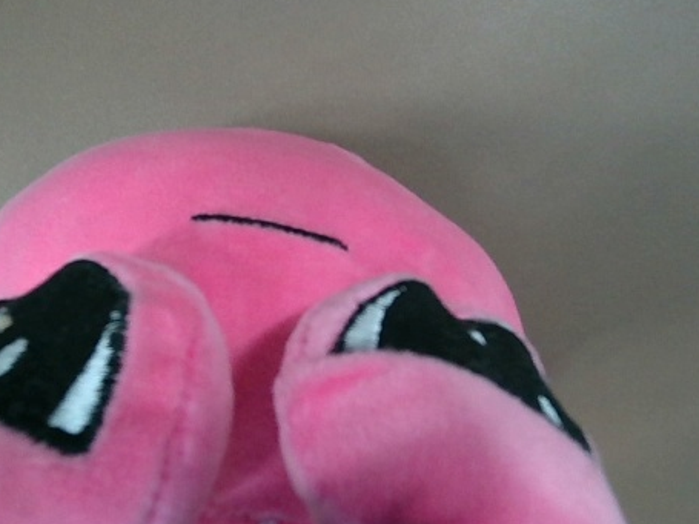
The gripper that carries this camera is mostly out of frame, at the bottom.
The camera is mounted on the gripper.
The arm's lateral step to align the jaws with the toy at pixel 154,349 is 1.6 centimeters to the left.
